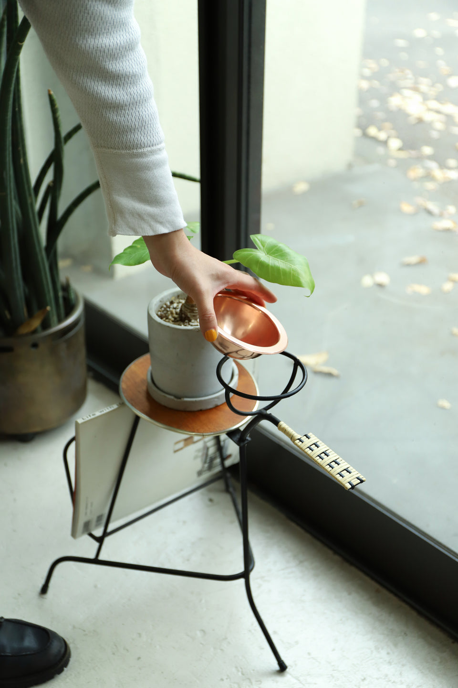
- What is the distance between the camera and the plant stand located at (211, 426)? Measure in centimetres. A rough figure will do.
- Around 115 cm
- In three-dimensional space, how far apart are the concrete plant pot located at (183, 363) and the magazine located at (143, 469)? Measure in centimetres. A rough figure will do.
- Around 25 cm
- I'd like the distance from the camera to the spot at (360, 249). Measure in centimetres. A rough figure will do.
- Around 130 cm
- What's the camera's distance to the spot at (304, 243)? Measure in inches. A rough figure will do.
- Around 55 in
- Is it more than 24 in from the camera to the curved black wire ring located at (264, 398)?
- Yes
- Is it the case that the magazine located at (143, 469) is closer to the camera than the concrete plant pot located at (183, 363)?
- No
